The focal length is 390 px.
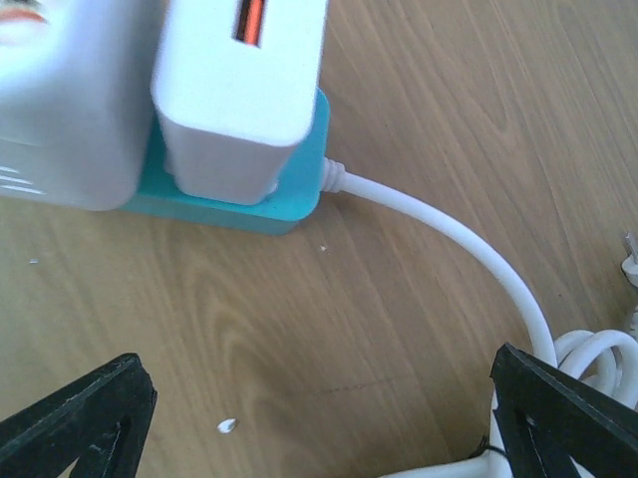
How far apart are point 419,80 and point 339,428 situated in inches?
6.11

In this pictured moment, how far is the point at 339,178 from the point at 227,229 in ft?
0.151

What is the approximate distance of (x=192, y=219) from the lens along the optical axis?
138 mm

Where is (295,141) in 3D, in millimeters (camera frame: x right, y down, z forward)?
(-5, -18, 73)

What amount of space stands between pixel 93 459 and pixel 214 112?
7.5 cm

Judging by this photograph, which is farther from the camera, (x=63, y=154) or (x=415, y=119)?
(x=415, y=119)

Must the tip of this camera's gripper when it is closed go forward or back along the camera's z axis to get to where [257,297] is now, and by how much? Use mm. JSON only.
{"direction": "forward", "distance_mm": 52}

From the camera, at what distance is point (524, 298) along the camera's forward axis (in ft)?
0.523

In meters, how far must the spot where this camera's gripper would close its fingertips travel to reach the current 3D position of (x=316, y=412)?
0.063

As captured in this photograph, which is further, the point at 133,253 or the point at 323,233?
the point at 323,233

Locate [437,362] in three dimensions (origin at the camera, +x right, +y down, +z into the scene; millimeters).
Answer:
(50, 52, 166)

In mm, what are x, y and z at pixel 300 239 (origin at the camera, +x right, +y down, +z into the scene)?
(-8, 0, 155)

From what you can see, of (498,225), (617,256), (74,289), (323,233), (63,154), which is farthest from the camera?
(617,256)

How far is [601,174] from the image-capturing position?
0.679ft

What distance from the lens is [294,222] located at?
128 mm

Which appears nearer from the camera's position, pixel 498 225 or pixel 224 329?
pixel 224 329

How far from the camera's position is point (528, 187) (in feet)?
0.629

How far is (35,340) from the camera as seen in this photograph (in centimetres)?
12.5

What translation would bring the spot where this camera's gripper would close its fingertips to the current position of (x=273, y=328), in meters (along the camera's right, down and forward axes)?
(-0.018, 0.000, 0.052)

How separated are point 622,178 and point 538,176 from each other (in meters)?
0.059

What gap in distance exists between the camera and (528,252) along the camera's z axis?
7.37 inches

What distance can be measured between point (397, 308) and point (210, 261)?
78 millimetres

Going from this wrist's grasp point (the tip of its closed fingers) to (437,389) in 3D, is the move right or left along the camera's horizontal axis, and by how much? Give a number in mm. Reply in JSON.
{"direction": "right", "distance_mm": 49}

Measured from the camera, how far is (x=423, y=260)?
0.558 feet

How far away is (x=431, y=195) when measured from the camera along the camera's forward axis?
0.175 metres

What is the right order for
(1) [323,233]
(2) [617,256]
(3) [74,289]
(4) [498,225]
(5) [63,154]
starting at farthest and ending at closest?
1. (2) [617,256]
2. (4) [498,225]
3. (1) [323,233]
4. (3) [74,289]
5. (5) [63,154]

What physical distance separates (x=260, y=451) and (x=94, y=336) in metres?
0.071
